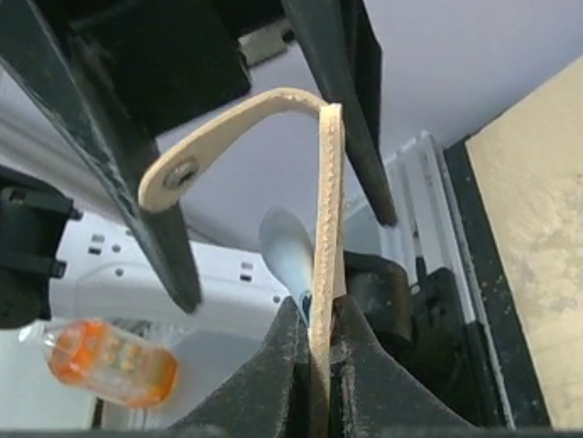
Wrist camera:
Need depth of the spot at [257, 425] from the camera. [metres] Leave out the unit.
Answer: 0.077
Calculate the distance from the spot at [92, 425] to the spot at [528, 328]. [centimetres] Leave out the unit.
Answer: 272.5
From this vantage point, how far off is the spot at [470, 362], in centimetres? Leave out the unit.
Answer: 54.6
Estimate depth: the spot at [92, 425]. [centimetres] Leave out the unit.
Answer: 290.8
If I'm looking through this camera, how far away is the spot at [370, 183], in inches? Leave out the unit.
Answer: 7.0
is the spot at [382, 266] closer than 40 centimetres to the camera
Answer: no
